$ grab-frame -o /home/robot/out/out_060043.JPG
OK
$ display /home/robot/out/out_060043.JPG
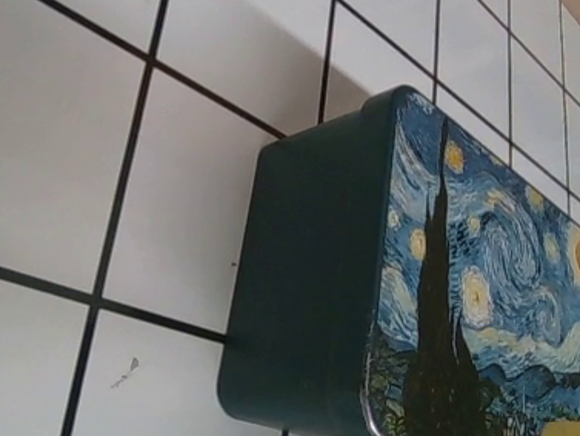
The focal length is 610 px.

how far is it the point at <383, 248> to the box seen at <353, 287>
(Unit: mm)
17 mm
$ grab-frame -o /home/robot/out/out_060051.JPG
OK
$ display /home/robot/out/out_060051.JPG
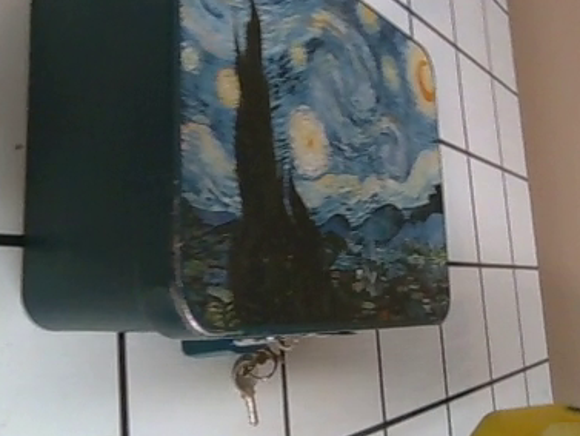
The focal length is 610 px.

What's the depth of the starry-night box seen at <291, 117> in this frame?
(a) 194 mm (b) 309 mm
(a)
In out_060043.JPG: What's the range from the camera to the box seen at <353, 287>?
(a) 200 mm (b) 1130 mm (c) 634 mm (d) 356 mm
(a)
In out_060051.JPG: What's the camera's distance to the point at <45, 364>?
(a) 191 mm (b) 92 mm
(a)
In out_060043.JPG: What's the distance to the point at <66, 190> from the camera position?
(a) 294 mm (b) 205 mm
(b)
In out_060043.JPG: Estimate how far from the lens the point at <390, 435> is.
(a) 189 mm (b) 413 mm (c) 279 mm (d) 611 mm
(a)
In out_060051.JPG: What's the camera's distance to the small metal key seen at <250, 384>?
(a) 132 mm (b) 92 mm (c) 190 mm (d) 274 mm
(d)
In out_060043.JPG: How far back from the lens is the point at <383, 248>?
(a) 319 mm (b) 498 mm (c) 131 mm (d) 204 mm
(d)
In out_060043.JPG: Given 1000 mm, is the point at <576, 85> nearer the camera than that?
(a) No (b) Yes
(b)
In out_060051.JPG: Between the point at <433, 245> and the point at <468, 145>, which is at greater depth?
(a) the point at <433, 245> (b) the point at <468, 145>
(b)
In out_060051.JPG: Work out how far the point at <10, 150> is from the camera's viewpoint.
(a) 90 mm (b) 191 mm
(b)
